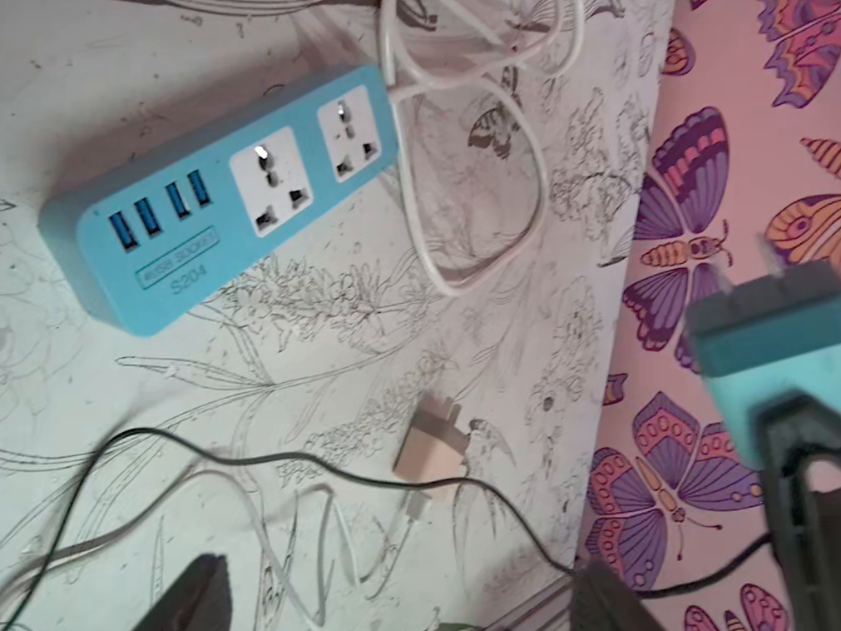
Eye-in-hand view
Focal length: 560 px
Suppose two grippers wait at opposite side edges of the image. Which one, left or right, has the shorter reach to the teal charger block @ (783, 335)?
right
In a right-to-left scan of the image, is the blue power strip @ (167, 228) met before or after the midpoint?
after
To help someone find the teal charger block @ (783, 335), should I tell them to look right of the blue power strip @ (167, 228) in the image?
yes
